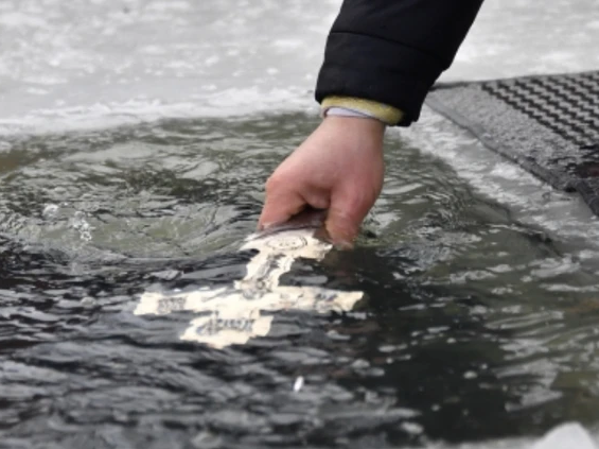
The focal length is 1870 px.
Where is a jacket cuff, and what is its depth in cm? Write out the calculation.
Position in the image: (377, 73)
Opposite edges: (324, 62), (430, 85)
Span in the image = √((430 - 324)² + (85 - 62)²) = 108 px
Actual span ≈ 11.4 cm
Depth = focal length × actual span / span in the image = 1870 × 11.4 / 108 = 197.4 cm
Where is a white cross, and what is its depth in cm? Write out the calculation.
Position in the image: (253, 294)
Opposite edges: (135, 313), (362, 292)
Span in the image = √((362 - 135)² + (313 - 292)²) = 228 px
Actual span ≈ 22.3 cm
Depth = focal length × actual span / span in the image = 1870 × 22.3 / 228 = 182.9 cm
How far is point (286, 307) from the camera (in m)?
1.822
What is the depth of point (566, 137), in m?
2.309
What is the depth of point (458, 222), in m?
2.055
